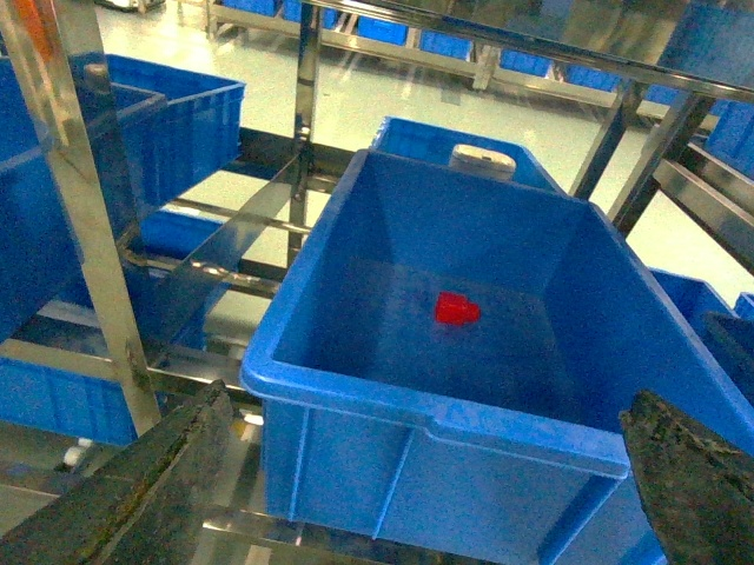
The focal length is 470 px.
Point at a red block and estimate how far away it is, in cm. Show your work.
Location: (455, 308)
Endpoints: (435, 305), (480, 314)
Size in the image = sqrt((480 - 435)^2 + (314 - 305)^2) = 46 px
Physical size ≈ 6.6 cm
Distance = focal length * physical size / size in the image = 470 * 6.6 / 46 = 67.4 cm
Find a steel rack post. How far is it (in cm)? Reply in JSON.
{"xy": [88, 212], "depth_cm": 36.0}
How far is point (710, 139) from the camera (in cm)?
100.8
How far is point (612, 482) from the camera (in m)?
0.29
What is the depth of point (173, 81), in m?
1.05
